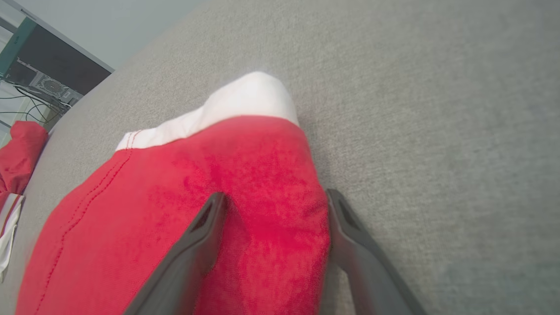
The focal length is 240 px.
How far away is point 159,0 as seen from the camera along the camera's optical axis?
1.922 ft

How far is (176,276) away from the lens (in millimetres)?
64

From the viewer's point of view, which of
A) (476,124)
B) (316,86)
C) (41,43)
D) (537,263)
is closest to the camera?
(537,263)

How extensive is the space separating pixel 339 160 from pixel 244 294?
64mm

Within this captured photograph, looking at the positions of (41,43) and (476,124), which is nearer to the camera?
(476,124)

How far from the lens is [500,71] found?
0.285ft

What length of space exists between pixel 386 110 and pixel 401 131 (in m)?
0.012

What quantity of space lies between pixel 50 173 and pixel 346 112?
396 mm

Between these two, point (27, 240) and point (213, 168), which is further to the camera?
point (27, 240)

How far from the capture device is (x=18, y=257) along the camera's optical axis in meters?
0.260

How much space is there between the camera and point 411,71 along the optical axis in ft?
0.340

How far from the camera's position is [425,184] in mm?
83

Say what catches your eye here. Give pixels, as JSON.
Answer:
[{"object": "red cloth", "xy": [178, 202]}]

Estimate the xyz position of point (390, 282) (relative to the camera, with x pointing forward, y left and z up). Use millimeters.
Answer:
(63, -29, -33)

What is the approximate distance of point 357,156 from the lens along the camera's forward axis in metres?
0.099

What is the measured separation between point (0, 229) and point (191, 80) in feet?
1.212

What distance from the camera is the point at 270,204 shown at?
0.090 metres

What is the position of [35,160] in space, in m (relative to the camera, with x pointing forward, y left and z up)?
(0.394, 0.419, -0.004)
